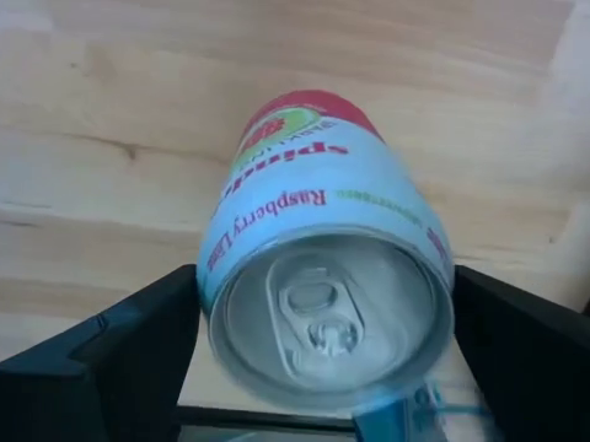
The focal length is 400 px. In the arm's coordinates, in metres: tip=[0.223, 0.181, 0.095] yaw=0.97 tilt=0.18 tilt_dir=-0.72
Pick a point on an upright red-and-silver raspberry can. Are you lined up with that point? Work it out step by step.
Upright red-and-silver raspberry can: pixel (325, 289)
Where the gripper would land: (334, 287)
Offset right in the picture: about -0.003 m
Offset up in the picture: about 0.010 m
Picture right, in the arm's axes = (cos(yaw), sin(yaw)) = (cos(0.97), sin(0.97)) = (0.565, 0.825)
Picture up, in the arm's axes = (-sin(yaw), cos(yaw)) = (-0.825, 0.565)
Move = offset right * picture right + offset up * picture up = -0.003 * (0.565, 0.825) + 0.010 * (-0.825, 0.565) = (-0.010, 0.003) m
New position = tip + move = (0.223, 0.181) + (-0.010, 0.003) = (0.213, 0.184) m
Distance to move = sqrt((-0.010)^2 + 0.003^2) = 0.010 m
Lined up (within 0.02 m)? 0.010 < 0.02, so yes
